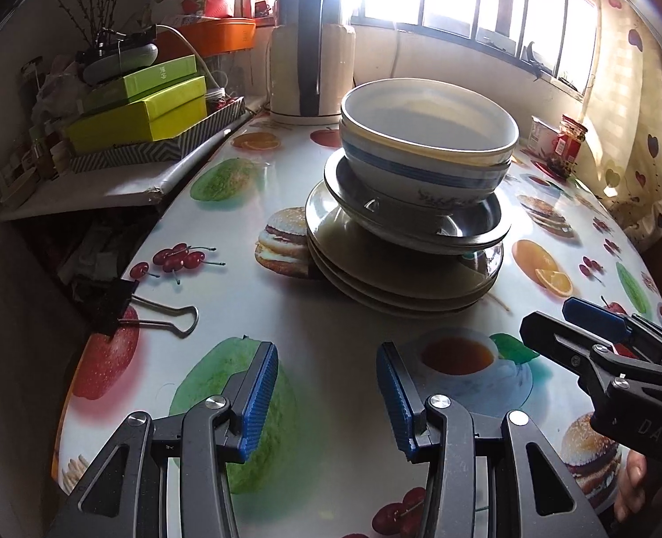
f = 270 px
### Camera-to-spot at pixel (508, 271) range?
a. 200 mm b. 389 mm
a. 200 mm

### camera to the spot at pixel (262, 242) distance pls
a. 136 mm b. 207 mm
b. 207 mm

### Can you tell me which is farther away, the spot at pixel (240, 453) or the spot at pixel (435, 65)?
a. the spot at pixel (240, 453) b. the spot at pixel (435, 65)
b. the spot at pixel (435, 65)

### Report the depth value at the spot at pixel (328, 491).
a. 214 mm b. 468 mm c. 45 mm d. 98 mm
d. 98 mm

